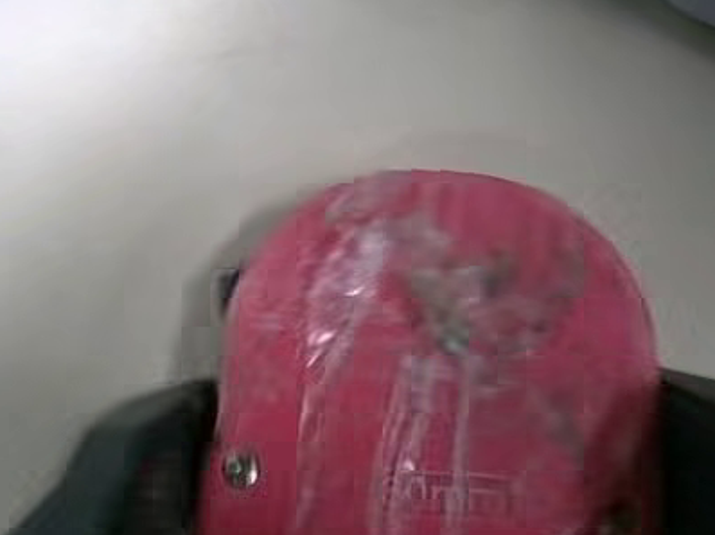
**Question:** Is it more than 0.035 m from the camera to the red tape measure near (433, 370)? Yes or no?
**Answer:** Yes.

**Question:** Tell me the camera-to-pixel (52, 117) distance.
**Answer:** That's 0.120 m.

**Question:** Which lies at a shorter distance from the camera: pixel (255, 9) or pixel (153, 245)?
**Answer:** I'd say pixel (153, 245).

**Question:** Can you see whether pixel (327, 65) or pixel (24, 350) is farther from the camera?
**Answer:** pixel (327, 65)

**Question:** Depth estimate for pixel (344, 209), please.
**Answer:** Approximately 0.096 m.

